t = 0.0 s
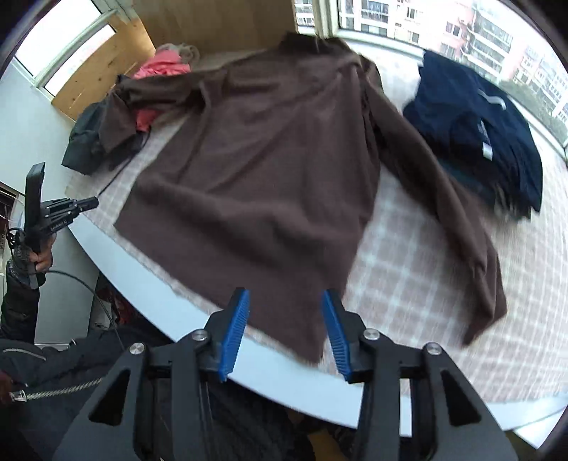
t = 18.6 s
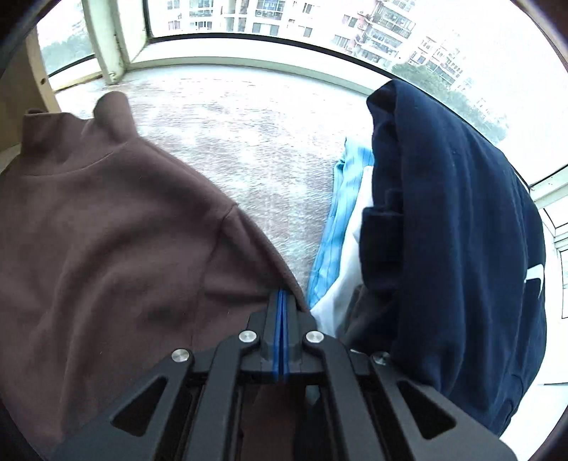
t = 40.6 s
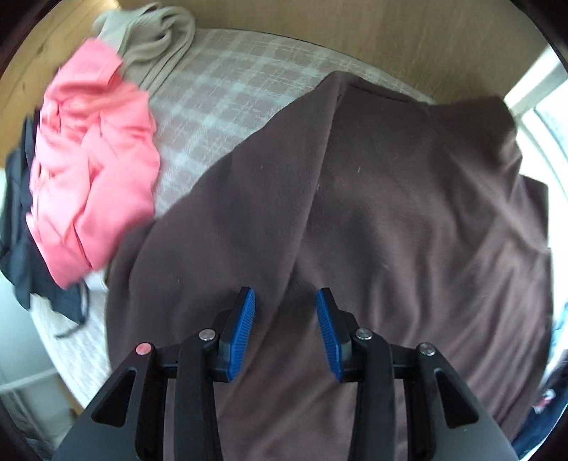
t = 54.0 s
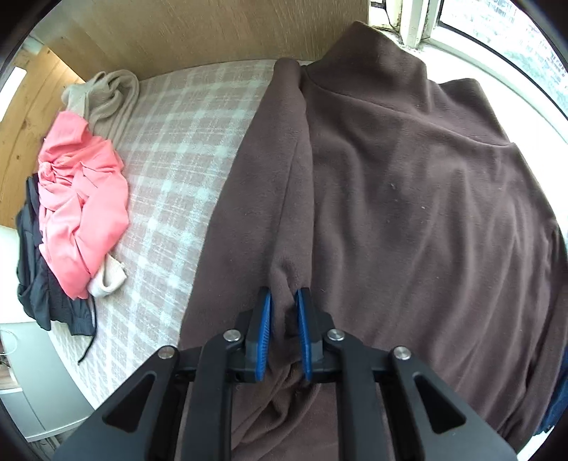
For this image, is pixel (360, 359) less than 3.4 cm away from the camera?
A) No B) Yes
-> A
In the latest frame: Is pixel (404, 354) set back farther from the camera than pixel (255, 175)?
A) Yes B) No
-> B
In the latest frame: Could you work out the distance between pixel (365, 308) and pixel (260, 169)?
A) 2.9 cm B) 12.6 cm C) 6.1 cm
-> B
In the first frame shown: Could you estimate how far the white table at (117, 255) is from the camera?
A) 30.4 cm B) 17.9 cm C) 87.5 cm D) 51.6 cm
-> A
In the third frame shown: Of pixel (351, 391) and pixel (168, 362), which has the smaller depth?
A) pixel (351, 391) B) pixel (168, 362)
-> B
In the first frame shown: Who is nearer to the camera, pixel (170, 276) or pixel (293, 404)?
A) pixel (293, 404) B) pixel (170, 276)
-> A
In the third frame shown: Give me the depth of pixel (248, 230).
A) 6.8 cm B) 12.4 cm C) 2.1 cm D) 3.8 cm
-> B
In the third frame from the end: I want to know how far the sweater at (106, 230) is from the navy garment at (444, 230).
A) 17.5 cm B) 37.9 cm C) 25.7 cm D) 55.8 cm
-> A
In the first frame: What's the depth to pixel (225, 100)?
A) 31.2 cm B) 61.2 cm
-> A
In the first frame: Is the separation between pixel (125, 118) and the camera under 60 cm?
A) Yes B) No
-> A
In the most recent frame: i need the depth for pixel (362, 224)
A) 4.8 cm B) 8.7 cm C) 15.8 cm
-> C
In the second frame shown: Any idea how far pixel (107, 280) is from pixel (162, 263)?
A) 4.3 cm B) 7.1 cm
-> A
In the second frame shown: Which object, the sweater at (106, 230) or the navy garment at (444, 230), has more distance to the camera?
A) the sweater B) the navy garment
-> A
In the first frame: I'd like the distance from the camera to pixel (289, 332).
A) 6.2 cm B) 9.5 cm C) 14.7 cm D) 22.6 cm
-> D
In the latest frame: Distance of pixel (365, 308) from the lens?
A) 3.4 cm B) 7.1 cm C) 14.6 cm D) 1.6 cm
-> C
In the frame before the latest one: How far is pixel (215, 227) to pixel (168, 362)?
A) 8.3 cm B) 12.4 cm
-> A
